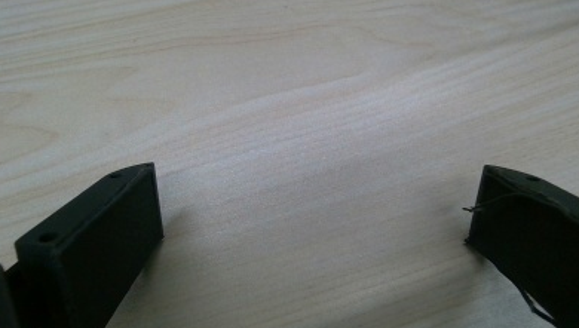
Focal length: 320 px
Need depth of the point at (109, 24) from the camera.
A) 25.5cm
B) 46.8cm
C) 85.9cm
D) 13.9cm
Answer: D
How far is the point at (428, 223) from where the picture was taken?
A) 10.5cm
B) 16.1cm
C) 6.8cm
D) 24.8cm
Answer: A
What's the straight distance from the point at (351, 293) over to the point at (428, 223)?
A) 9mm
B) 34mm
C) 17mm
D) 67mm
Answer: B
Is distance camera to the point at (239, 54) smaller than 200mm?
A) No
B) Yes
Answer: B
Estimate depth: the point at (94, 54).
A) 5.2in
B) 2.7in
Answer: A
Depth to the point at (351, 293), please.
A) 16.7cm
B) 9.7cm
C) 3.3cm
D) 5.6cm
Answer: B
